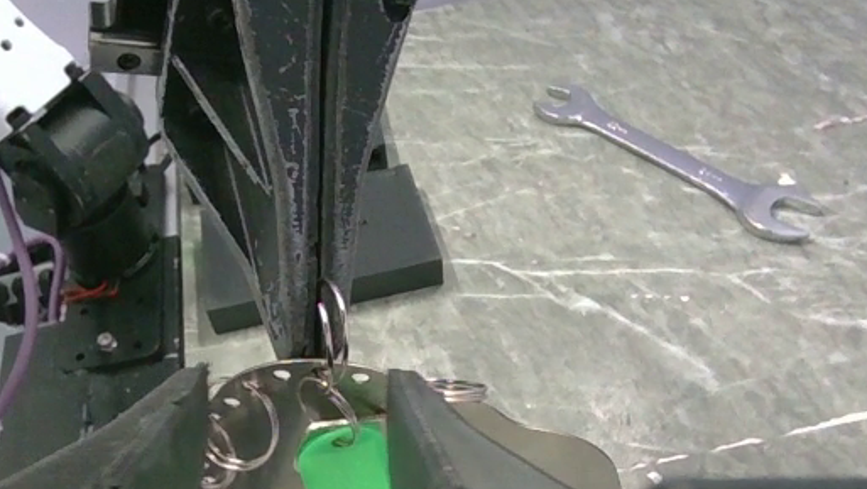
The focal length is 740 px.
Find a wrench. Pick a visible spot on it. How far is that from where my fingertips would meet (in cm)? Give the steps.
Where the fingertips would meet: pixel (299, 387), depth ≈ 14.9 cm
Wrench: pixel (570, 110), depth ≈ 58.3 cm
Forward = object depth - fingertip depth = 58.3 - 14.9 = 43.4 cm
Right of the fingertips ≈ 19.9 cm
Down from the fingertips ≈ -16.5 cm
Straight-line distance = √(forward² + right² + down²) = √(43.4² + 19.9² + (-16.5)²) = 50.5 cm
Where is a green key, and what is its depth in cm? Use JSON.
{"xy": [342, 462], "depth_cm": 16.2}
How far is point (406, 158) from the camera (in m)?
0.583
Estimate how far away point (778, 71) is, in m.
0.583
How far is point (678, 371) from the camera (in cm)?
42.6
